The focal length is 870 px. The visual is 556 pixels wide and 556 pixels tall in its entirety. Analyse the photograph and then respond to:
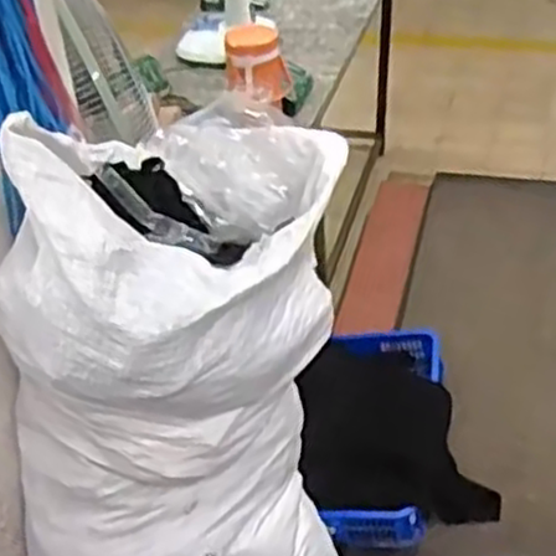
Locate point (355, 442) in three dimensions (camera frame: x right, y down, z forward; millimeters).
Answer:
(164, 350, 1834)

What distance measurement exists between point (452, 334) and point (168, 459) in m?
1.447

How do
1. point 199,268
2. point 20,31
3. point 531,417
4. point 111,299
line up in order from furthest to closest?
1. point 531,417
2. point 20,31
3. point 199,268
4. point 111,299

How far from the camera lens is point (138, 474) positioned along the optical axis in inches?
39.48

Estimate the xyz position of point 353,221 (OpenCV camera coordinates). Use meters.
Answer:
(0.251, -0.186, 2.969)

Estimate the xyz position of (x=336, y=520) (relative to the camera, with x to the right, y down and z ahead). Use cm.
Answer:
(11.8, 48.6, 171.2)

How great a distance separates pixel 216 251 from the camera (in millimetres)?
910

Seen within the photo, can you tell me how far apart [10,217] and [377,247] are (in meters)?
1.897

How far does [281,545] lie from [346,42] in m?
1.602

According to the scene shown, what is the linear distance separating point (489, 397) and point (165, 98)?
1.081m

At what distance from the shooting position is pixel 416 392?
1.944 metres

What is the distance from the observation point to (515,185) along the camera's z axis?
2775mm

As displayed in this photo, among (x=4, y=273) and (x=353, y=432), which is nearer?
(x=4, y=273)

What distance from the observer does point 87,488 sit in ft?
3.347

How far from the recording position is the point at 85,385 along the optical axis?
85.3 cm

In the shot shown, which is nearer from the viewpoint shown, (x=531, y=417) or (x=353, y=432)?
(x=353, y=432)

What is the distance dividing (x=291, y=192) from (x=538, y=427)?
1303 millimetres

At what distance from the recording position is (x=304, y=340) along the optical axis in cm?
101.2

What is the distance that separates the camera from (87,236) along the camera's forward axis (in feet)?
2.512

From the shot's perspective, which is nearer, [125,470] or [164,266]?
[164,266]

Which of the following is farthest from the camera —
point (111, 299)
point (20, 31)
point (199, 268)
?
point (20, 31)

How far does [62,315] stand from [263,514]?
44.1cm

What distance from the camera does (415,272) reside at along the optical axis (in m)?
2.497
